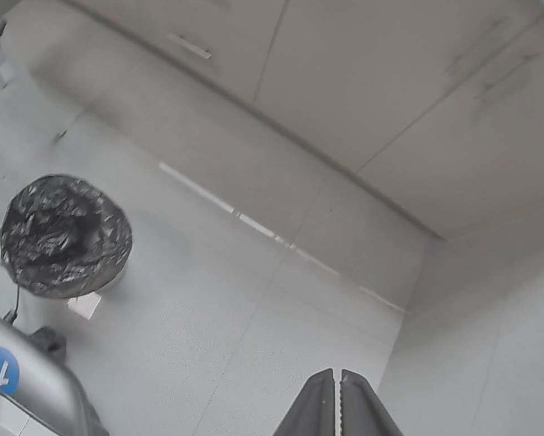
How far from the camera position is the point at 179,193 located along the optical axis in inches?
33.65

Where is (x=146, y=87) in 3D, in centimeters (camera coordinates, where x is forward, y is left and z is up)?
(91.5, 43.4, 43.0)

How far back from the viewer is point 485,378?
0.476 meters

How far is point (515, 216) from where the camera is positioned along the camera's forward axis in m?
0.606

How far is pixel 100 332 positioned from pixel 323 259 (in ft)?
2.214

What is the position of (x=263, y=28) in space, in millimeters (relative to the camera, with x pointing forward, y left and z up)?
(593, 32, 425)

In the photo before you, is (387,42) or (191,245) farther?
(191,245)

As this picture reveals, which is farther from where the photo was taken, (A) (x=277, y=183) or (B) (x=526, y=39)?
(A) (x=277, y=183)

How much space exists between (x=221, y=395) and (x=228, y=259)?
0.380m

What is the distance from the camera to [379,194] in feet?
3.251

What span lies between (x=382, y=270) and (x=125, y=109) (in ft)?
3.306

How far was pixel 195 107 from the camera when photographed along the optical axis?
93.5cm

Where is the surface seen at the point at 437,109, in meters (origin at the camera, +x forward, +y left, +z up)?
(0.518, -0.337, 0.230)

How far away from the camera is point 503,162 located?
0.510 metres

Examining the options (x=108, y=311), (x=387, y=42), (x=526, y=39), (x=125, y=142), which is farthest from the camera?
(x=125, y=142)

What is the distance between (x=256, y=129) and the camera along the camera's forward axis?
962 mm

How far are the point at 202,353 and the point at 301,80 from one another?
0.749 meters

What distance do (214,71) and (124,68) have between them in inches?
14.70

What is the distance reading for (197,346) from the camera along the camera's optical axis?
753 mm

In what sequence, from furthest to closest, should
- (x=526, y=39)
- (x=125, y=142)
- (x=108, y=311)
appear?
(x=125, y=142), (x=108, y=311), (x=526, y=39)

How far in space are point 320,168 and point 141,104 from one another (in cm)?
63.3

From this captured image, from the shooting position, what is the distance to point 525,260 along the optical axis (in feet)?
1.739

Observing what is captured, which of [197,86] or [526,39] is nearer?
[526,39]
